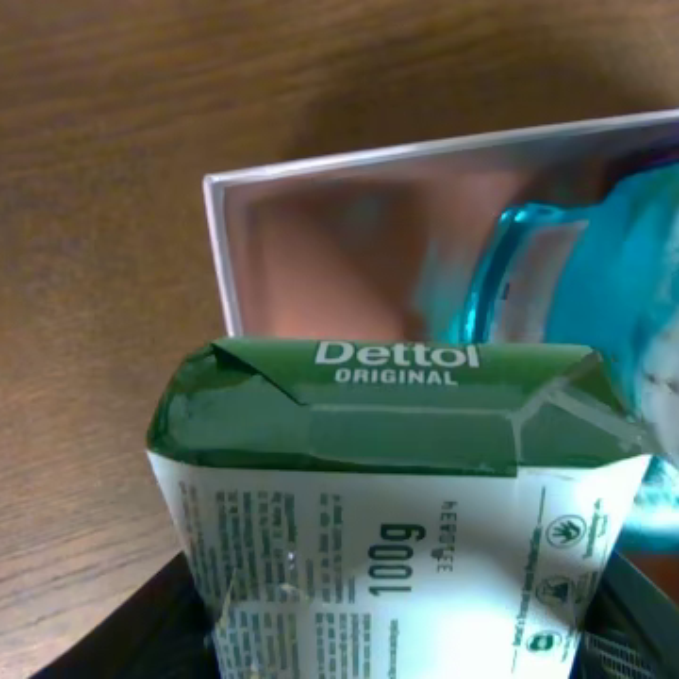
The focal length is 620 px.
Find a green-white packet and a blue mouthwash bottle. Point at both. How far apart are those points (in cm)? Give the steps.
Green-white packet: at (397, 480), depth ≈ 6.1 cm
Blue mouthwash bottle: at (591, 272), depth ≈ 12.2 cm
Difference across the image ≈ 4.7 cm
Depth difference = 12.2 - 6.1 = 6.1 cm
Straight-line distance = √(difference across the image² + depth difference²) = √(4.7² + 6.1²) = 7.7 cm
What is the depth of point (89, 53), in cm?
21.6
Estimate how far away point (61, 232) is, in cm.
22.3
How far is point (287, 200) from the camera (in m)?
0.227
